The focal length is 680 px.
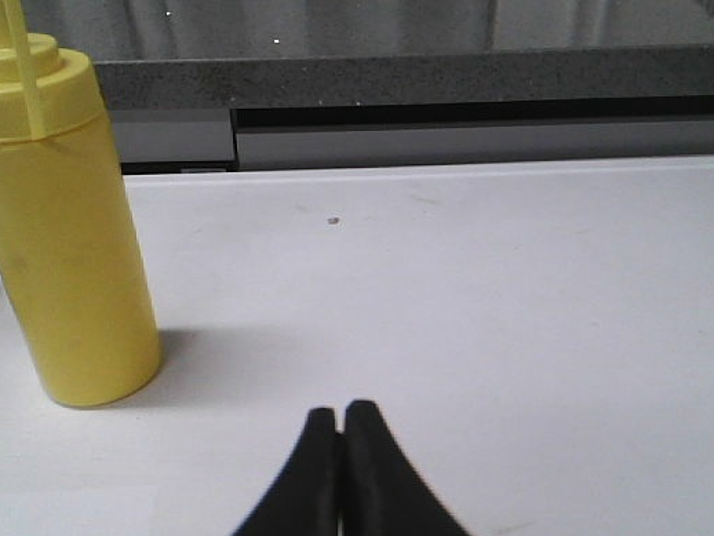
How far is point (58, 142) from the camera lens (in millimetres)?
267

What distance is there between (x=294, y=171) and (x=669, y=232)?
0.292 meters

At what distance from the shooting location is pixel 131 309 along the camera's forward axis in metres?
0.328

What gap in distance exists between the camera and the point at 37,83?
25.8 centimetres

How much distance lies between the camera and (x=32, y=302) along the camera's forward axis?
303 millimetres

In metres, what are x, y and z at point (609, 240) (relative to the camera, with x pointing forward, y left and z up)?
(0.470, -0.173, 0.019)

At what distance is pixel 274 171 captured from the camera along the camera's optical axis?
0.578 m

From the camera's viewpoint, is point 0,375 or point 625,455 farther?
point 0,375

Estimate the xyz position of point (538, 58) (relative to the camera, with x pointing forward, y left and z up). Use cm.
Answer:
(52.3, -13.8, 15.9)

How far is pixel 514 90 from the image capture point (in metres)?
0.537

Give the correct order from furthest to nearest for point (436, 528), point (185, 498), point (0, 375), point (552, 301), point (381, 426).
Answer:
point (552, 301) > point (0, 375) > point (185, 498) > point (381, 426) > point (436, 528)

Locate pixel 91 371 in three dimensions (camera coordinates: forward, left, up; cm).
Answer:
(32.8, 12.9, -5.0)

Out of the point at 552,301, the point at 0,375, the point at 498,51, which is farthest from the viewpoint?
the point at 498,51

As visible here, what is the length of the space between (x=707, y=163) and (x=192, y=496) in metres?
0.488

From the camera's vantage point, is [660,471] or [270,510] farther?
[660,471]

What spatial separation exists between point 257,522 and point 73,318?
26.1 cm

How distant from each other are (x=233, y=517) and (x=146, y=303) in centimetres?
11.8

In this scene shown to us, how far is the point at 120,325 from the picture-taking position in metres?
0.325

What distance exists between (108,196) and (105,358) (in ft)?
0.274

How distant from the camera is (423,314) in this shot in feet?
1.323

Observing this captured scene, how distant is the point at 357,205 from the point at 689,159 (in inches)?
11.21

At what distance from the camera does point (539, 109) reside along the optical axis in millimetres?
576
